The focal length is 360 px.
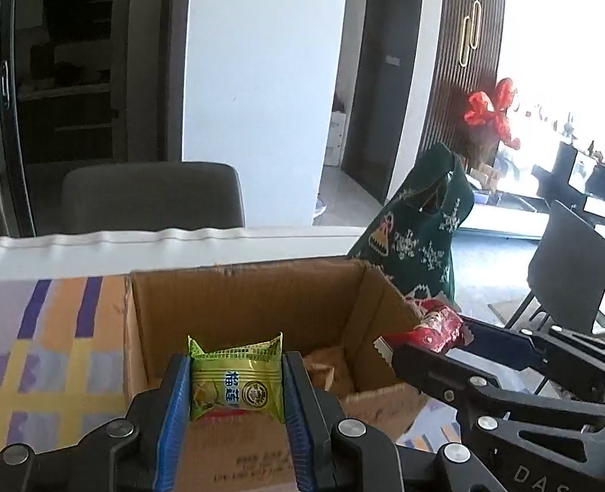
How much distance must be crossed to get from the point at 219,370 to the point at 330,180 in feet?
11.111

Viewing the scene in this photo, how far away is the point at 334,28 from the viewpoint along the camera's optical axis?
48.99 inches

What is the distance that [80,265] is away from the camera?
0.504 m

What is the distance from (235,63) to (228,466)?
4.299 ft

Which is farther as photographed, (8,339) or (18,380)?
(8,339)

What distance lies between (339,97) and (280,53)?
261.0 centimetres

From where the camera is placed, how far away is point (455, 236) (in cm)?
272.9

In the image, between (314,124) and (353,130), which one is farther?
(353,130)

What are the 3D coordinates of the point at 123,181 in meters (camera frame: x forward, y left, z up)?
(0.623, 0.345, 0.133)

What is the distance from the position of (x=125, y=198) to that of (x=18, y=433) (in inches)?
19.26

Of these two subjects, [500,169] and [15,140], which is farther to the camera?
[500,169]

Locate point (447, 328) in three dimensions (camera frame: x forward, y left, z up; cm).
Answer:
(17.1, -7.7, -4.1)

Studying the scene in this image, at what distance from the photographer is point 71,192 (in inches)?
22.81

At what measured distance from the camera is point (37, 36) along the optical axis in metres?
2.235

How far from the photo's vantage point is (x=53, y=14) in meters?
2.176

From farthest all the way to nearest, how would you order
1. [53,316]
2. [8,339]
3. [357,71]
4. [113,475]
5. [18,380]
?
[357,71]
[53,316]
[8,339]
[18,380]
[113,475]

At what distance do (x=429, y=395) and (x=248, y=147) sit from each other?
1365mm

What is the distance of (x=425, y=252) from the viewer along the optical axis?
1.470 feet

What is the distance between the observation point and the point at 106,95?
2.636 m

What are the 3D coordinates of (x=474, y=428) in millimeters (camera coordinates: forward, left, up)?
(97, -60, -58)

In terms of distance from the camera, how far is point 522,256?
8.924 ft

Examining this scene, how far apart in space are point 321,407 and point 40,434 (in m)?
0.342

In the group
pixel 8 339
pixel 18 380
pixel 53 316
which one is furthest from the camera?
pixel 53 316
